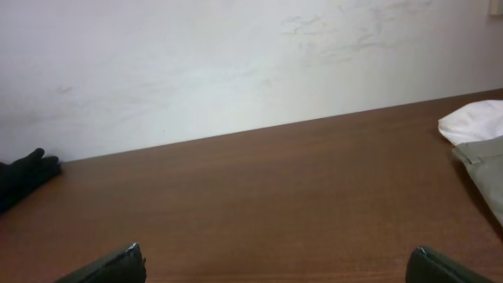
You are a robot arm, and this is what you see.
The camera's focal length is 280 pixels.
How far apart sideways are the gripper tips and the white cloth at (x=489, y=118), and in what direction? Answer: 30 cm right
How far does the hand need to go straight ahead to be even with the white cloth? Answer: 32 cm
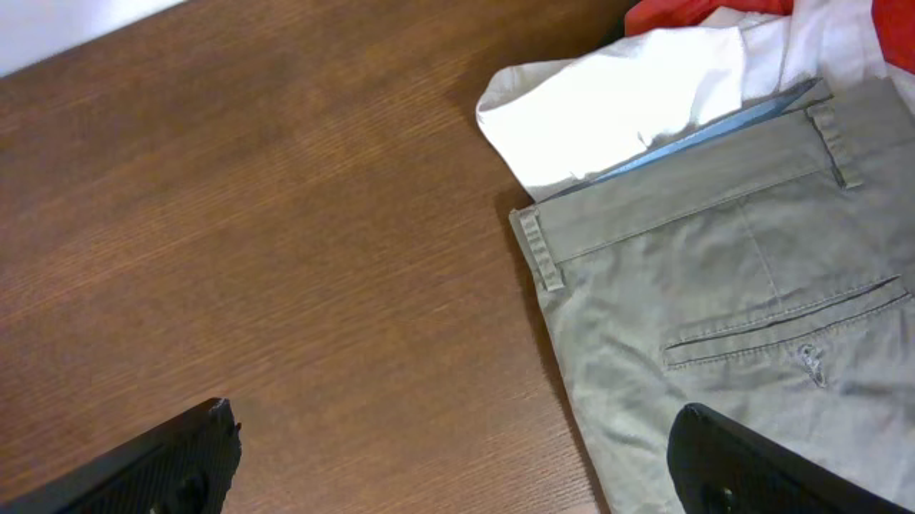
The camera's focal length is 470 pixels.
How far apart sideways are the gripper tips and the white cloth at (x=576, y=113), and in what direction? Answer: 7 cm right
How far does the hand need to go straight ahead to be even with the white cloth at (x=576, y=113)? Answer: 21 cm
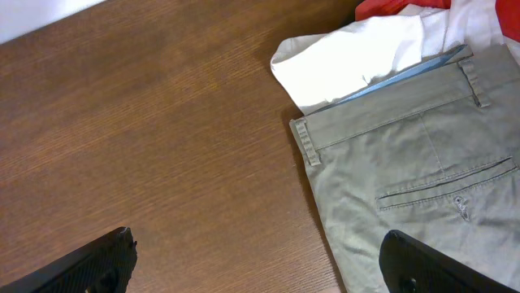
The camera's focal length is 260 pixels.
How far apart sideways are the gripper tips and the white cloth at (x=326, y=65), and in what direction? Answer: 7 cm right
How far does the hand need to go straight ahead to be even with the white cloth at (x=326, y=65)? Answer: 21 cm
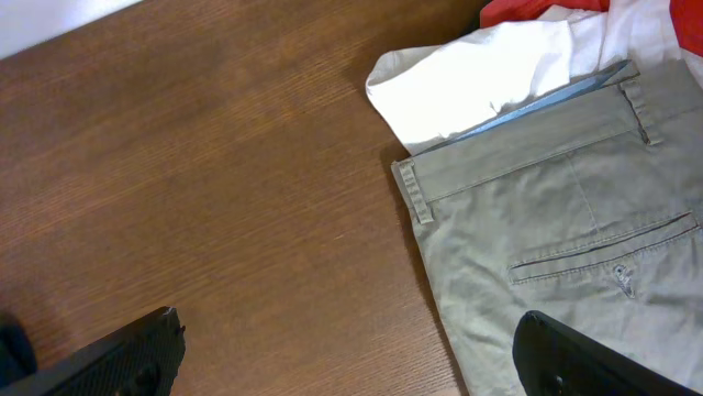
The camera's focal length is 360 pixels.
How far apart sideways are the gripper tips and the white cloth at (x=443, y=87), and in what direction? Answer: 7 cm right
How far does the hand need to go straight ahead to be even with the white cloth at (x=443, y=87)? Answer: 21 cm
